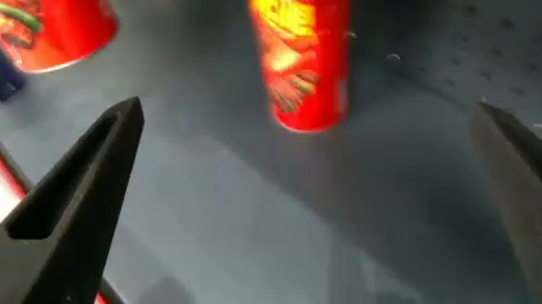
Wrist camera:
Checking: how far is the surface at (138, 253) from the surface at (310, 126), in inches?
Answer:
Somewhere around 6.6 inches.
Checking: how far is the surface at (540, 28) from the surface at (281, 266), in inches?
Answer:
Somewhere around 9.3 inches.
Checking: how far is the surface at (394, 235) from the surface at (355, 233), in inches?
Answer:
Somewhere around 1.1 inches.
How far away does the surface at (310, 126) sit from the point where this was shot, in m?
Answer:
The surface at (310, 126) sits about 0.347 metres away.
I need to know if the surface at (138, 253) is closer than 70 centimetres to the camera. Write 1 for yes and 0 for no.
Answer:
1
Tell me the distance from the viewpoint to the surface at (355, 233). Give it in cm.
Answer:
31.8 centimetres from the camera.
